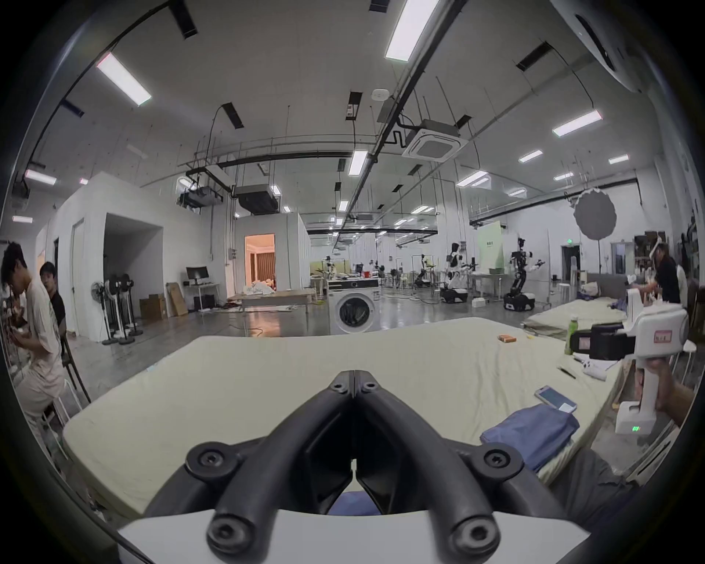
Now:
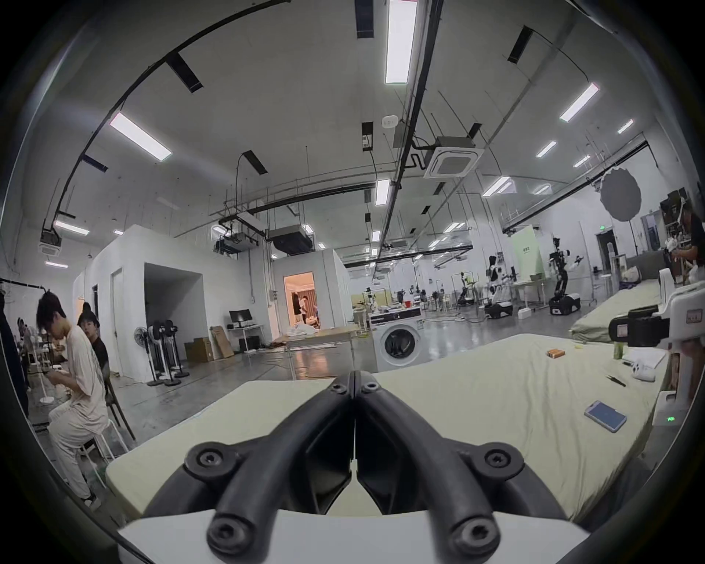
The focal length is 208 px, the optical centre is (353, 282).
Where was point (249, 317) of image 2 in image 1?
[206, 275]
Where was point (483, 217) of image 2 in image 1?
[453, 205]
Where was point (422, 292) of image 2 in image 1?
[381, 268]
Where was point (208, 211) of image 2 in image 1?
[177, 161]
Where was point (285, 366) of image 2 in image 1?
[239, 326]
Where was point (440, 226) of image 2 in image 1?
[409, 207]
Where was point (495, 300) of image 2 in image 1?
[451, 285]
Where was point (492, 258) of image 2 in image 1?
[455, 245]
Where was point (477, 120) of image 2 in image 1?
[468, 112]
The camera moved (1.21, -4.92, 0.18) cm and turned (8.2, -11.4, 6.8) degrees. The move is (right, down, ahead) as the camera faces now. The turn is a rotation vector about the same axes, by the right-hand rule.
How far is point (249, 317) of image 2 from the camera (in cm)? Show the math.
Match in image 1: (206, 275)
Lens distortion: too large to triangulate
Depth ≈ 596.6 cm
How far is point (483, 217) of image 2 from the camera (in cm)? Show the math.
Match in image 1: (453, 205)
Lens distortion: too large to triangulate
Depth ≈ 653.0 cm
